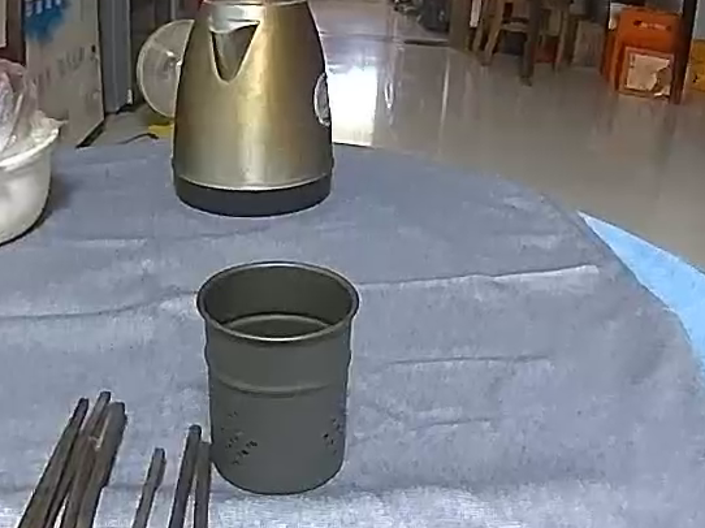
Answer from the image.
1. Of the grey utensil holder at pixel 279,433 and the kettle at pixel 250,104, which is physically wider? Return JSON.
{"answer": "kettle"}
2. To land on the kettle, should the grey utensil holder at pixel 279,433 move up or down on screen? Return JSON.
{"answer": "up"}
3. relative to the camera, is the kettle farther or closer than the grey utensil holder at pixel 279,433? Return JSON.
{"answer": "farther"}
